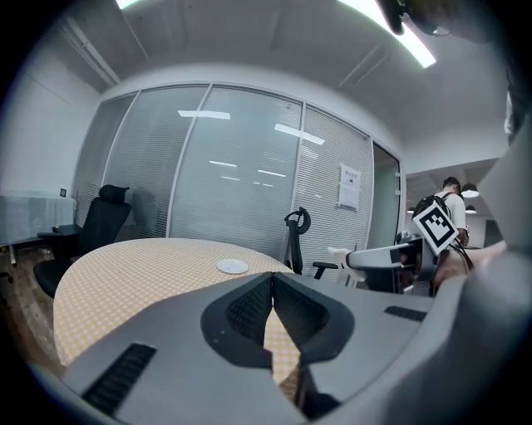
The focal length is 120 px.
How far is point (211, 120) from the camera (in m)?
1.008
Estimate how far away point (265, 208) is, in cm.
111.7
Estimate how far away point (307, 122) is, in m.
1.188
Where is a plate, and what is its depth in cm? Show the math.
Location: (233, 267)
Opposite edges: (216, 266), (248, 266)
Size in pixels = 248 - 216 = 32 px
True size ≈ 15.1 cm
Distance = focal length * true size / size in pixels = 120 * 15.1 / 32 = 56.6 cm
